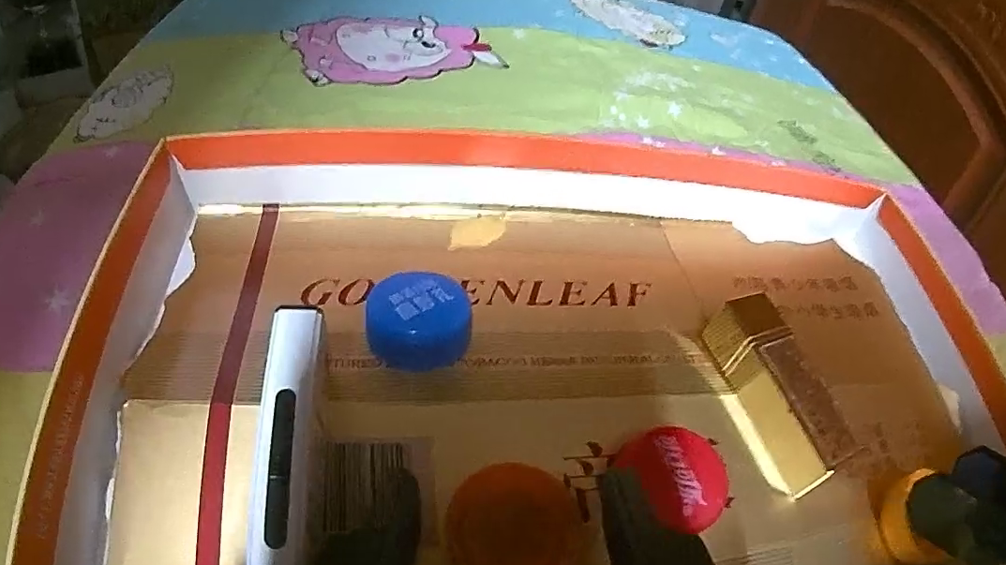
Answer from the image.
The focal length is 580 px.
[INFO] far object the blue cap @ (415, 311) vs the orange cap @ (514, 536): blue cap
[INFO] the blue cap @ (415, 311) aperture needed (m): 0.028
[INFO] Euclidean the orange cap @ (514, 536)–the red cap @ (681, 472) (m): 0.043
